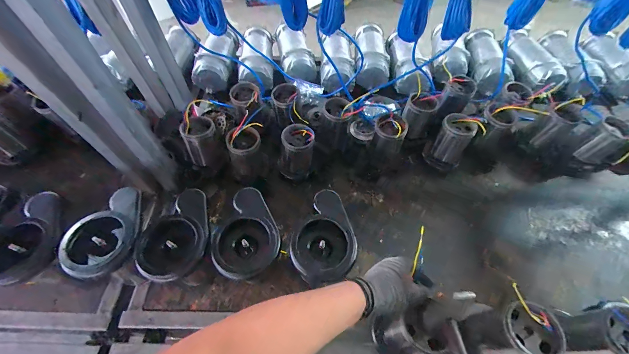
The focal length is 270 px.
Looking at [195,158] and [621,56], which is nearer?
[195,158]

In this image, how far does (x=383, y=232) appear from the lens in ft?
2.539

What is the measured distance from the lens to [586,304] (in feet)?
2.155

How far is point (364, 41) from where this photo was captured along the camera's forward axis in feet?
3.713

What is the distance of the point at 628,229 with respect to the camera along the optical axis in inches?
30.67

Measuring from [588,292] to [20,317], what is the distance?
1.396 meters

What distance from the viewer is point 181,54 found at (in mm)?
1056

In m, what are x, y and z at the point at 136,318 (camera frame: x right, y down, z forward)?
(-0.420, 0.334, 0.640)

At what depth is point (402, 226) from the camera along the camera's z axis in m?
0.773

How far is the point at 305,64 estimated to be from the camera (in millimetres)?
1015

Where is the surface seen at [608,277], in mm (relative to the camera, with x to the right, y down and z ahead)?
(755, 257, 694)

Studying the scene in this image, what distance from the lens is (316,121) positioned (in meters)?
0.968

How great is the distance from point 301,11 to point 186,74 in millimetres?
652

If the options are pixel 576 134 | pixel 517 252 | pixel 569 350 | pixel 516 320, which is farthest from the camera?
pixel 576 134

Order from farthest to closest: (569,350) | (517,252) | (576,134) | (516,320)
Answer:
1. (576,134)
2. (517,252)
3. (569,350)
4. (516,320)

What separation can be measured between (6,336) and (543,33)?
204.7cm

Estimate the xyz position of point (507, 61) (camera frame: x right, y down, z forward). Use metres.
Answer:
(0.717, -0.426, 1.004)

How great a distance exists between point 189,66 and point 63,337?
958mm

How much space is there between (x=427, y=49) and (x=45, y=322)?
1476 mm

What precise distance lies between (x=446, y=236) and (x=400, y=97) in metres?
0.517

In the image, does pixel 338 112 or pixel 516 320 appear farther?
pixel 338 112

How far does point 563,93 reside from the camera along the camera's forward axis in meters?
1.057

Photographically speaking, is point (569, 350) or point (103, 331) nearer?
point (569, 350)
